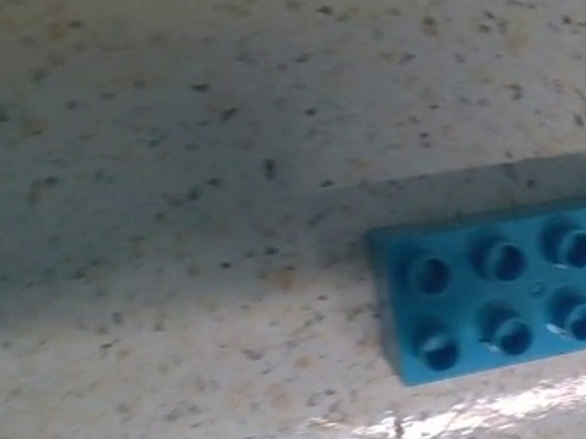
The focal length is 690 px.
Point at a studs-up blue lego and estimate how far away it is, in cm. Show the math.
Pixel: (498, 288)
Endpoints: (513, 209), (537, 359)
Apparent size = sqrt((537 - 513)**2 + (359 - 209)**2) = 152 px
True size ~ 3.3 cm
Depth = focal length * true size / apparent size = 690 * 3.3 / 152 = 15.0 cm
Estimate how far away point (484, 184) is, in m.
0.160
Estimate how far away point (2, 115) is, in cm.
13.6
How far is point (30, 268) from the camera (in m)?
0.142
